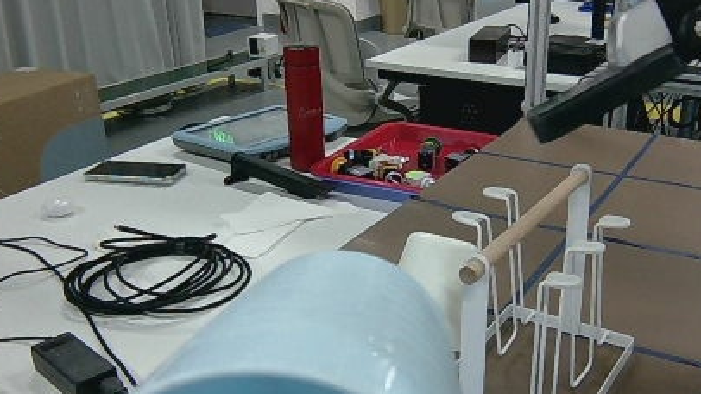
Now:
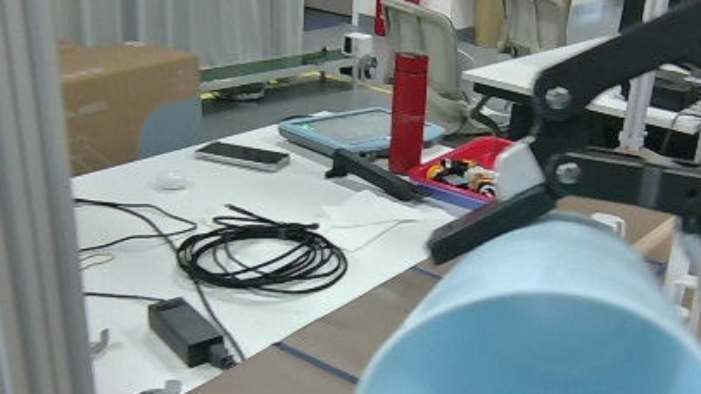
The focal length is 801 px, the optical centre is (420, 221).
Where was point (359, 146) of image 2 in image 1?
[259, 147]
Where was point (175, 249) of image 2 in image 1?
[63, 281]
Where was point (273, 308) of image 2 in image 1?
[171, 330]
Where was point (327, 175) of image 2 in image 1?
[227, 181]
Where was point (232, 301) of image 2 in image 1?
[126, 328]
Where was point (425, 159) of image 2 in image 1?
[328, 153]
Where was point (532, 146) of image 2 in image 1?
moved
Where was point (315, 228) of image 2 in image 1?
[213, 239]
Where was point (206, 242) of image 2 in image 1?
[96, 269]
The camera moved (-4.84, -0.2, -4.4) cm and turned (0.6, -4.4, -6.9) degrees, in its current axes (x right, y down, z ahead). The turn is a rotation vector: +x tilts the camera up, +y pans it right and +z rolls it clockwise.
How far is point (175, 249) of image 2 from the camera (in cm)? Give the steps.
Match in image 1: (63, 281)
Lens distortion: small
Without the rotation = (63, 281) rotated by (-0.6, 4.4, 6.9) degrees = (129, 249)
Parallax in x = 129 - 175 = -46 px
Pixels from centre = 129 - 420 = -291 px
Depth = (focal length * move right - pixels from centre * move ahead) / parallax = (801 * (-4.84) - (-291) * (-4.4)) / (-46) = (-3876.84 - 1280.4) / (-46) = -5157.24 / (-46) = 112.1 cm
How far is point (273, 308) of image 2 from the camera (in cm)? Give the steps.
Match in image 1: (171, 330)
Lens distortion: small
Without the rotation = (171, 330) rotated by (-0.6, 4.4, 6.9) degrees = (225, 310)
Parallax in x = 225 - 273 = -48 px
Pixels from centre = 225 - 420 = -195 px
Depth = (focal length * move right - pixels from centre * move ahead) / parallax = (801 * (-4.84) - (-195) * (-4.4)) / (-48) = (-3876.84 - 858) / (-48) = -4734.84 / (-48) = 98.6 cm
